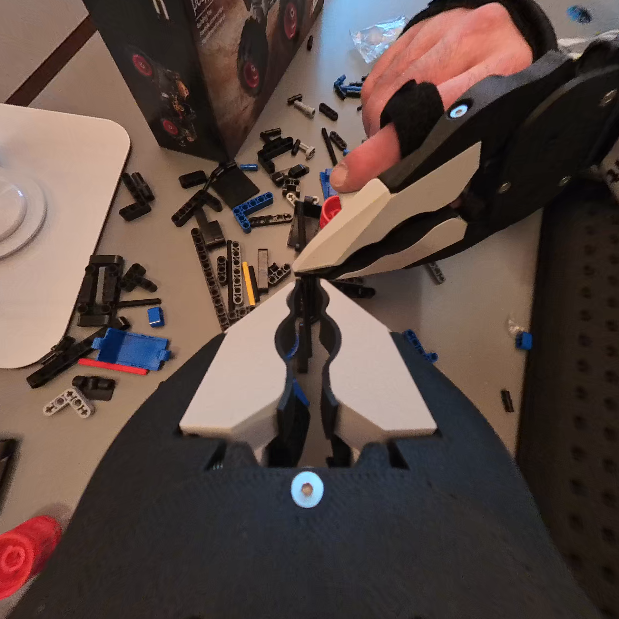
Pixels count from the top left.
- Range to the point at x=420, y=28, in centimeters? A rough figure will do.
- It's roughly 14 centimeters from the lens.
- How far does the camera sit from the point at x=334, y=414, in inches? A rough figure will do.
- It's about 3 inches away.
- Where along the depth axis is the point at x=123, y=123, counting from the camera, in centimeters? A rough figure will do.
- Its depth is about 25 centimeters.
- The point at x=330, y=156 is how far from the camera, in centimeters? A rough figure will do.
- About 25 centimeters from the camera.
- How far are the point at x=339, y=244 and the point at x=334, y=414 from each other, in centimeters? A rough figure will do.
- 9 centimeters or so.
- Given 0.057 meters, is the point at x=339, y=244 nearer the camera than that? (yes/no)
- no
